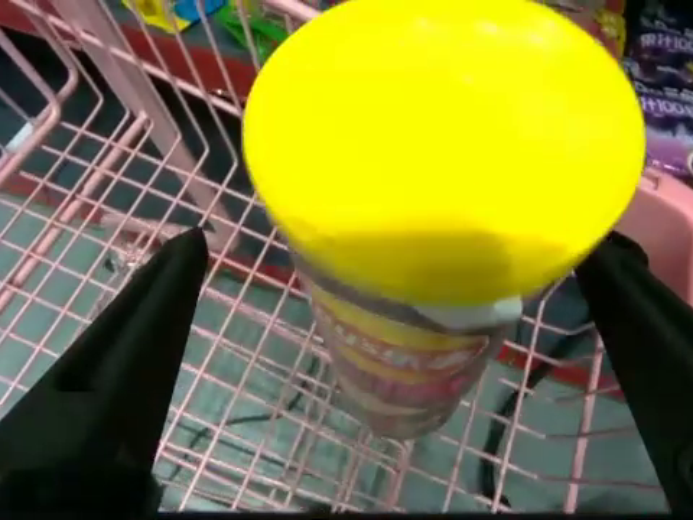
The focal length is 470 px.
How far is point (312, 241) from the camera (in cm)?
6.9
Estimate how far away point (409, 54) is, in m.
0.079
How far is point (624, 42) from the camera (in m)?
0.496
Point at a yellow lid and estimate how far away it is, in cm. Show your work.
Pixel: (442, 122)
Opposite edges: (244, 152), (643, 152)
Apparent size = 643 - 244 = 399 px
Real size ~ 6.4 cm
Distance from the camera = focal length * real size / apparent size = 470 * 6.4 / 399 = 7.5 cm
